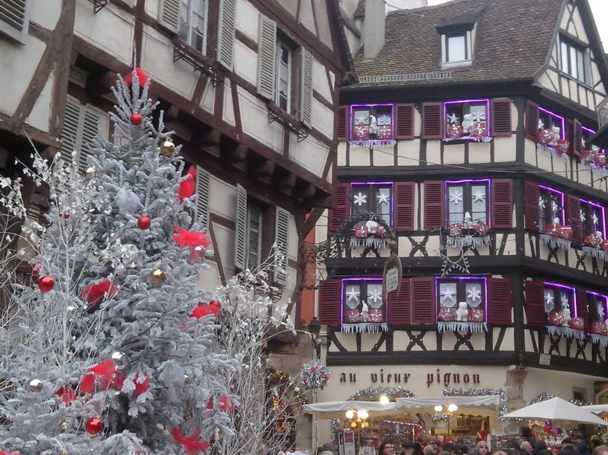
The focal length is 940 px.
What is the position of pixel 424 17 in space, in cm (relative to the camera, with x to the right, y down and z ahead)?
(412, -720, 3239)

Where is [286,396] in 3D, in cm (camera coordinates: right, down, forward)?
(-35, 351, 1948)

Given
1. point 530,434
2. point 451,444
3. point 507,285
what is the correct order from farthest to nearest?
point 507,285 > point 530,434 > point 451,444

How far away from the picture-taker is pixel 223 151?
47.5ft

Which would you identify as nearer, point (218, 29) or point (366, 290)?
point (218, 29)

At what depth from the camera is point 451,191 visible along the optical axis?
27.8 metres

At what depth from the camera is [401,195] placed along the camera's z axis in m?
27.8

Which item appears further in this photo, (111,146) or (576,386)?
(576,386)

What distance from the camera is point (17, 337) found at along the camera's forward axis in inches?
320

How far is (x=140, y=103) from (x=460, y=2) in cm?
2550

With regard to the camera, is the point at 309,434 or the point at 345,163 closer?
the point at 309,434

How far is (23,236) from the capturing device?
28.7ft

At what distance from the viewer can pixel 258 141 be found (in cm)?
1485

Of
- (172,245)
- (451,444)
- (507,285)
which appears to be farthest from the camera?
(507,285)

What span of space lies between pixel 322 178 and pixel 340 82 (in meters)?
2.53

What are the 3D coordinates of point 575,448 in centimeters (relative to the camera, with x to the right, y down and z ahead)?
(494, 403, 1719)

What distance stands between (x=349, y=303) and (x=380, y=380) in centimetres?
240

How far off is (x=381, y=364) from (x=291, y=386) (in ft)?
32.9

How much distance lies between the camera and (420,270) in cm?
2727

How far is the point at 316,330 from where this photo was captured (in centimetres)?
2384

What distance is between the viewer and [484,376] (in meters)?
26.4

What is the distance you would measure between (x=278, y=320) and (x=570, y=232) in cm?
1726

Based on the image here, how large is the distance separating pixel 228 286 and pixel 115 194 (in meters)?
3.09
